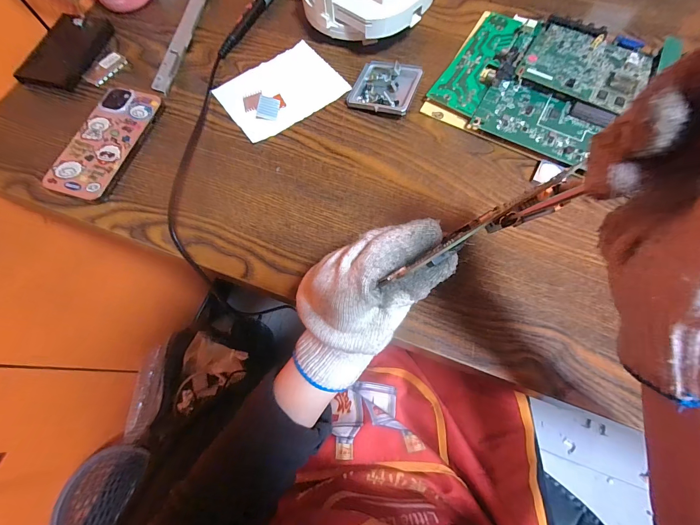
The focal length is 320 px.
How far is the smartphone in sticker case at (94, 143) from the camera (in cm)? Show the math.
Edge pixels: (143, 92), (66, 195)
Physical size ≈ 13.6 cm
Size in the image = √((143 − 66)² + (195 − 92)²) = 129 px
Distance = focal length × physical size / size in the image = 320 × 13.6 / 129 = 33.7 cm
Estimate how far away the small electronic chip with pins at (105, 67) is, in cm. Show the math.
Edge pixels: (86, 82), (122, 55)
Physical size ≈ 5.3 cm
Size in the image = √((122 − 86)² + (82 − 55)²) = 45 px
Distance = focal length × physical size / size in the image = 320 × 5.3 / 45 = 37.7 cm
